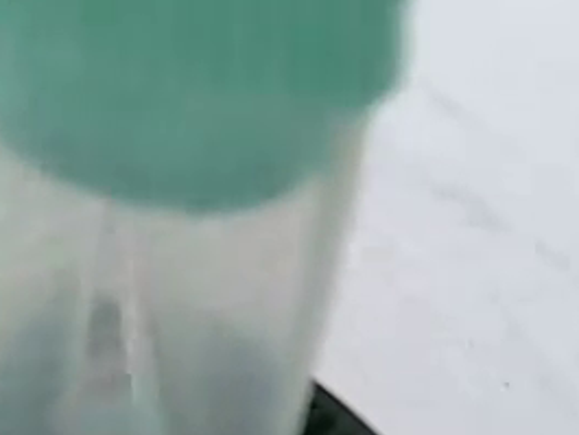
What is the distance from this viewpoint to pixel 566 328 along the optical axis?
0.268 meters

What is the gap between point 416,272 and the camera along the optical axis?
278mm

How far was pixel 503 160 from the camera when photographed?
0.301 m

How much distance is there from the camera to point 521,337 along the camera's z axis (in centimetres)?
26.6

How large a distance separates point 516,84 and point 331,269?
0.096 meters

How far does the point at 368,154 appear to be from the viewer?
0.978 feet

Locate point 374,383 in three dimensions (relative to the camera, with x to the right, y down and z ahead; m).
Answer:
(0.021, 0.041, 0.258)

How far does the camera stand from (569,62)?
1.066ft

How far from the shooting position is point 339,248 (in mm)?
273

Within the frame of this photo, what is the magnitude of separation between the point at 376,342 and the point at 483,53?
11.4 centimetres

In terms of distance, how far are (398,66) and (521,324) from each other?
0.091m

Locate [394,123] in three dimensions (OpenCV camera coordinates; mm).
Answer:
(32, -29, 310)

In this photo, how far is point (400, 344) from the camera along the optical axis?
0.264 m

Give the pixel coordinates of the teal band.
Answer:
(160,22)

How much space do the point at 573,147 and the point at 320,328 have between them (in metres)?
0.098
